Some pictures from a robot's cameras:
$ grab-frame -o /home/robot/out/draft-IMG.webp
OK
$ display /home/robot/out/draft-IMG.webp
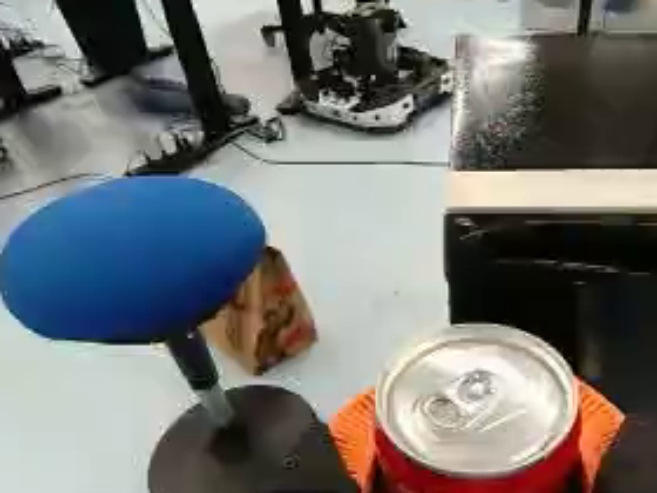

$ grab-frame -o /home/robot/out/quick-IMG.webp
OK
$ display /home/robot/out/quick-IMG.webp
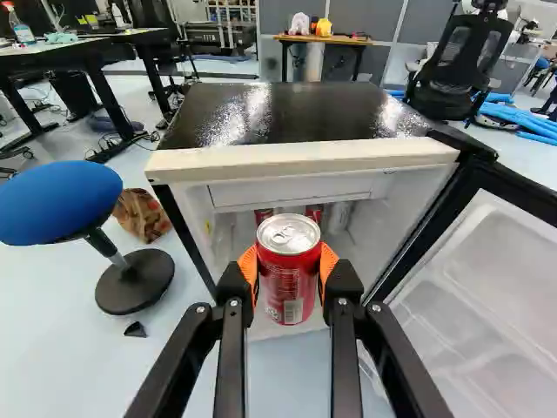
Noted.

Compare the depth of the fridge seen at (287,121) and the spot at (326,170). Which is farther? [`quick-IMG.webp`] the fridge seen at (287,121)
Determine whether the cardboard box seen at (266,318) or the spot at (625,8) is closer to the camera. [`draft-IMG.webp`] the cardboard box seen at (266,318)
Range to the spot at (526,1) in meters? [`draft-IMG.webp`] about 3.19 m
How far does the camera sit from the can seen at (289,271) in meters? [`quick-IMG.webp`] about 0.17 m
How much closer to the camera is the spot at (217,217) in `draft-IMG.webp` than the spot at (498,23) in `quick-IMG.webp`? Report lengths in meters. 0.32 m
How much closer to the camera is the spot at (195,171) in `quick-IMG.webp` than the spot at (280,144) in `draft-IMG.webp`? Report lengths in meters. 2.16 m
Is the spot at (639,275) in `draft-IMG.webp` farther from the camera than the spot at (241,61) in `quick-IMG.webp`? no
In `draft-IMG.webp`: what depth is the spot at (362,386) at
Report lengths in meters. about 1.27 m
